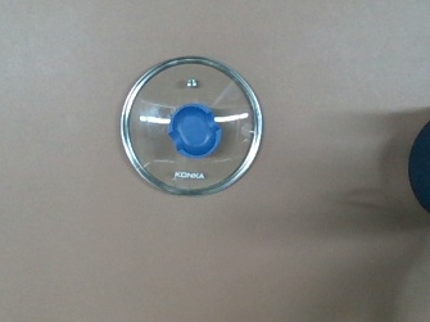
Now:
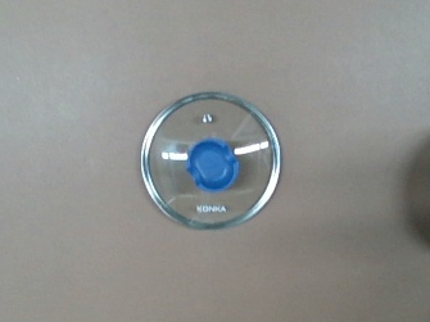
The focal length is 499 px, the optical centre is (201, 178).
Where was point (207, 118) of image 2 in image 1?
[191, 83]
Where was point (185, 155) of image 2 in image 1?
[167, 119]
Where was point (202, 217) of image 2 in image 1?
[179, 183]
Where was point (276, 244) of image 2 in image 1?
[251, 214]
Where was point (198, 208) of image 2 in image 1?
[176, 174]
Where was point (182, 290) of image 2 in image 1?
[155, 255]
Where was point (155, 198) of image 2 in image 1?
[134, 161]
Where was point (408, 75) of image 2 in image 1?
[393, 54]
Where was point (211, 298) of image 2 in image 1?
[183, 264]
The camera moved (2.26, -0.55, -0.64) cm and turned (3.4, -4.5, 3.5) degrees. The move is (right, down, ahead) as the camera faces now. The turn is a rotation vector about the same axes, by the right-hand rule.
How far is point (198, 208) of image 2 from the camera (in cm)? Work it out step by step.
In image 1: (176, 174)
Lens distortion: small
Without the rotation = (176, 174) rotated by (-3.4, 4.5, -3.5) degrees = (216, 204)
Disparity in x = 216 - 198 = 18 px
Pixels from centre = 216 - 201 = 15 px
Depth = (focal length × move right - pixels from centre × move ahead) / disparity = (499 × 2.26 - 15 × (-0.64)) / 18 = (1127.74 - (-9.6)) / 18 = 1137.34 / 18 = 63.2 cm
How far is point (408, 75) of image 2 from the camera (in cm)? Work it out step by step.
In image 1: (393, 54)
Lens distortion: small
Without the rotation = (393, 54) rotated by (-3.4, 4.5, -3.5) degrees = (429, 69)
Disparity in x = 429 - 408 = 21 px
Pixels from centre = 429 - 201 = 228 px
Depth = (focal length × move right - pixels from centre × move ahead) / disparity = (499 × 2.26 - 228 × (-0.64)) / 21 = (1127.74 - (-145.92)) / 21 = 1273.66 / 21 = 60.7 cm
